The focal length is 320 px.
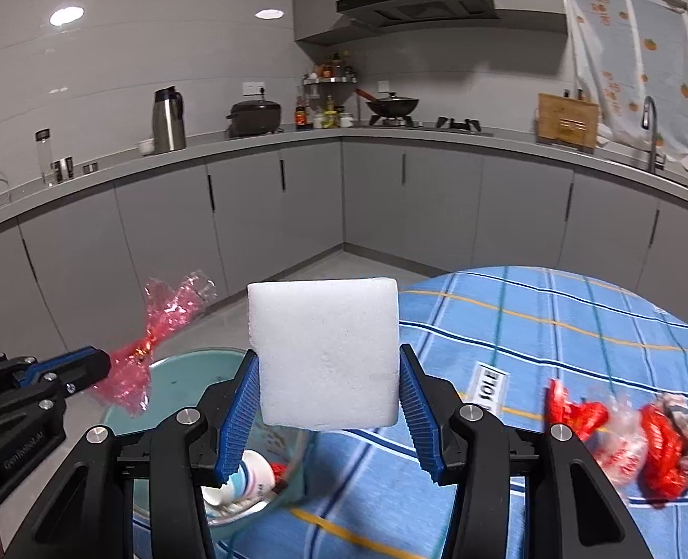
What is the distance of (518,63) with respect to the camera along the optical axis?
1.33 metres

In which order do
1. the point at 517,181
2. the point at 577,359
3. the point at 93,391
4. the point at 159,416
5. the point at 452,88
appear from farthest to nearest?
the point at 452,88, the point at 517,181, the point at 159,416, the point at 577,359, the point at 93,391

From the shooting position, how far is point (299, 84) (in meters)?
1.97

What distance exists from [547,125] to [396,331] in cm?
182.3

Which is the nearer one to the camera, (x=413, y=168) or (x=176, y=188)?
(x=176, y=188)

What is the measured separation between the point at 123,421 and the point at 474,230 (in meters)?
1.49

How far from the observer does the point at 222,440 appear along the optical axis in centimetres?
6.9

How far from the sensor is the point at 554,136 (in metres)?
1.32

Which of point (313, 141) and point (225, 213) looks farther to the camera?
point (313, 141)

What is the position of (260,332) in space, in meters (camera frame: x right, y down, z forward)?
(-0.030, 0.019, 0.112)

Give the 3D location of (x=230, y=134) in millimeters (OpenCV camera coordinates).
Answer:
(-655, -847, 1657)

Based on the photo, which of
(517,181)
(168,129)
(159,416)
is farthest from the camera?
(517,181)

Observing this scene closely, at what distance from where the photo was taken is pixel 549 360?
0.960 feet

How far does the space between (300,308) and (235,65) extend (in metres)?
2.06

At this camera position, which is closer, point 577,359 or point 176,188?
point 577,359

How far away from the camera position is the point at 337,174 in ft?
5.77

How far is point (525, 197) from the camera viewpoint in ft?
3.92

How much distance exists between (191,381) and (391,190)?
1.48m

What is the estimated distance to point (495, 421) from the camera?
73 millimetres

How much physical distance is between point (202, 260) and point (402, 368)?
1317 millimetres

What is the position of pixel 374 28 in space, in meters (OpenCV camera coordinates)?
(0.232, -1.665, 1.655)

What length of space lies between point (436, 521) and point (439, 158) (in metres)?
1.48

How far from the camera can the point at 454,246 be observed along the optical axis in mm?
1525
